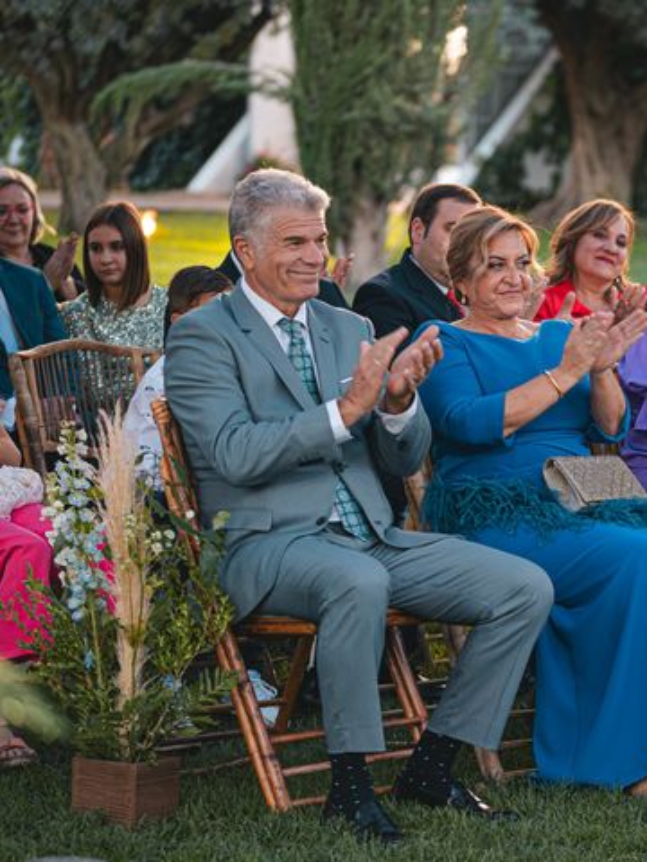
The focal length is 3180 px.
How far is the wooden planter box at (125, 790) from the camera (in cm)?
786.9
